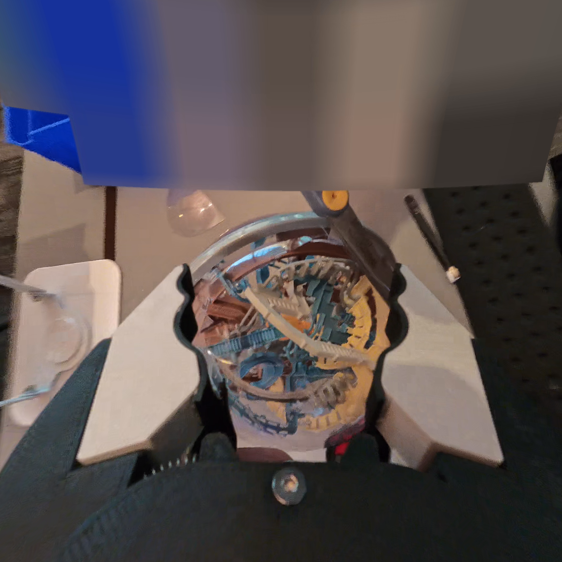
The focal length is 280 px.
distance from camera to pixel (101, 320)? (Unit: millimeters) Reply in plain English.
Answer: From the viewpoint of this photo, pixel (101, 320) is 409 mm away.
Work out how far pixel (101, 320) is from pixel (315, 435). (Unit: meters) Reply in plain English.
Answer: The actual distance between pixel (101, 320) and pixel (315, 435) is close to 0.357 m.
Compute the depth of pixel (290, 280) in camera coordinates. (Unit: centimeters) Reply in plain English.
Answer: The camera sees pixel (290, 280) at a depth of 18.7 cm.
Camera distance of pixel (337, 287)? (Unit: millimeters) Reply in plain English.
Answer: The camera is separated from pixel (337, 287) by 190 mm.
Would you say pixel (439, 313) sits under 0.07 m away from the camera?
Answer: no
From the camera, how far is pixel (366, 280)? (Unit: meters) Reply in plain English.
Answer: Relative to the camera, pixel (366, 280) sits at a depth of 0.188 m.
